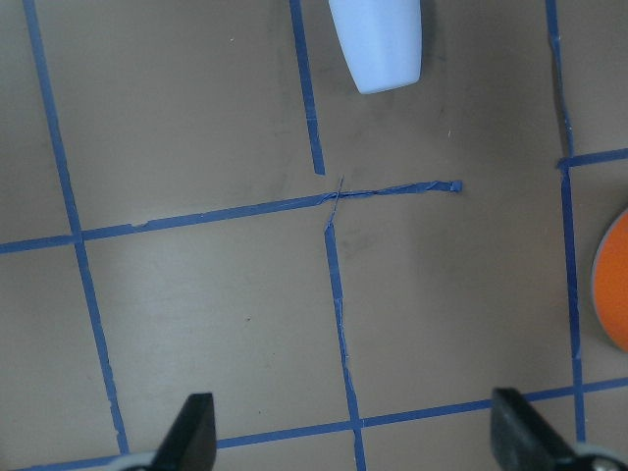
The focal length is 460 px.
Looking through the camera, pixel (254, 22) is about 420 mm away.
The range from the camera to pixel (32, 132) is 429 mm.
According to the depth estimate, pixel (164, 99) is 427 mm from the camera.
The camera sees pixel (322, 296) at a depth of 453 mm.
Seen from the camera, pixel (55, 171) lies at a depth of 434 mm.
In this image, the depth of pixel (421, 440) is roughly 473 mm.
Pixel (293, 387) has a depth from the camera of 464 mm.
